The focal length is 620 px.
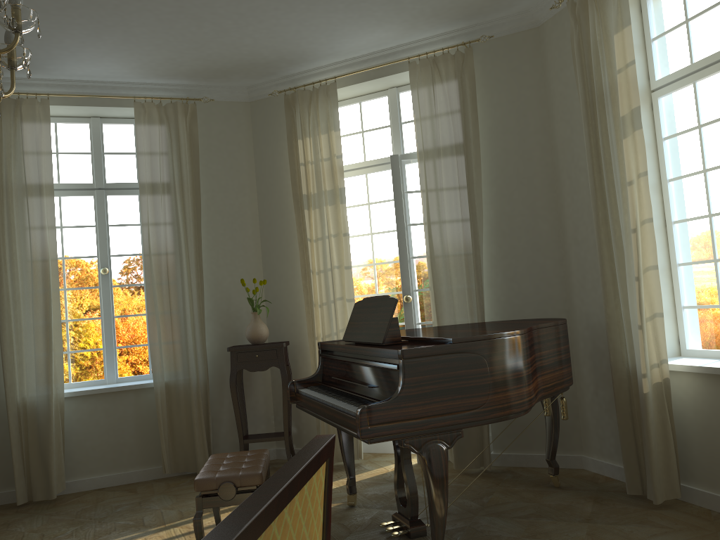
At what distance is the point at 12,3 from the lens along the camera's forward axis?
2071 mm

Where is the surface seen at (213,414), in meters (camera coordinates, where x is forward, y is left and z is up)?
(5.81, 1.37, -1.35)

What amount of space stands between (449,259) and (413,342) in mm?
1644

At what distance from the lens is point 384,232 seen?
588cm

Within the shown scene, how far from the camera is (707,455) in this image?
147 inches

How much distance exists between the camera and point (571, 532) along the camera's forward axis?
355 centimetres

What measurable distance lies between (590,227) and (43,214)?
14.5 feet

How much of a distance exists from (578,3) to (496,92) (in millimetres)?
1000

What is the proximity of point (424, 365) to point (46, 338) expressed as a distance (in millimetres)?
3590

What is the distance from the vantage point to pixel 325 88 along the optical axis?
18.3 feet

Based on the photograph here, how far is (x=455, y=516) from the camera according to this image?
3974mm

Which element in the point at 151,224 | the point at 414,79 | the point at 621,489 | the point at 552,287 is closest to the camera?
the point at 621,489

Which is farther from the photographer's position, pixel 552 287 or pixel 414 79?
pixel 414 79

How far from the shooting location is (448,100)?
16.9ft

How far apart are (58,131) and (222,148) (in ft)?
4.99

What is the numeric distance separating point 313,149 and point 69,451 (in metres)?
3.39

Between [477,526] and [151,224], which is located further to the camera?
[151,224]

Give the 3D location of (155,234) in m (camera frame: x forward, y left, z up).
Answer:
(5.63, 1.84, 0.32)

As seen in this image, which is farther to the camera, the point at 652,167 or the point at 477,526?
the point at 652,167

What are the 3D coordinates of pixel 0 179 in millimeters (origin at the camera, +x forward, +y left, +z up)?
(5227, 3015, 757)

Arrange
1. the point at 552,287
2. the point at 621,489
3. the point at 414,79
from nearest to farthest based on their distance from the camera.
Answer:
the point at 621,489 < the point at 552,287 < the point at 414,79

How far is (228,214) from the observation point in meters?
6.01

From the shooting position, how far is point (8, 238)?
5203 mm
